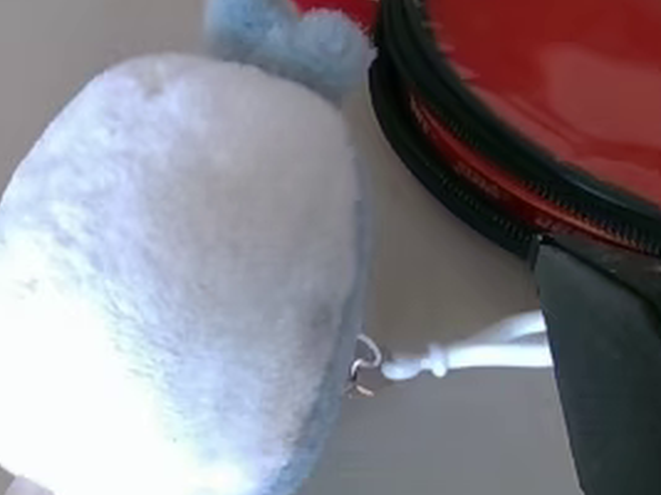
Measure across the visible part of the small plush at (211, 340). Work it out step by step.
Physical size ~ 8.1 cm
Edge pixels: (77, 98), (296, 492)
Size in the image = sqrt((296 - 77)**2 + (492 - 98)**2) = 451 px
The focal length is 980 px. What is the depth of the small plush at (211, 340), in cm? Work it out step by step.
Depth = focal length * physical size / size in the image = 980 * 8.1 / 451 = 17.6 cm
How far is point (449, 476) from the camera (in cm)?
20.3
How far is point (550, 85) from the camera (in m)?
0.258
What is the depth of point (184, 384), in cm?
16.0
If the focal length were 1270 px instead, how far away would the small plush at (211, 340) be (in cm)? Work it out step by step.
Depth = focal length * physical size / size in the image = 1270 * 8.1 / 451 = 22.8 cm
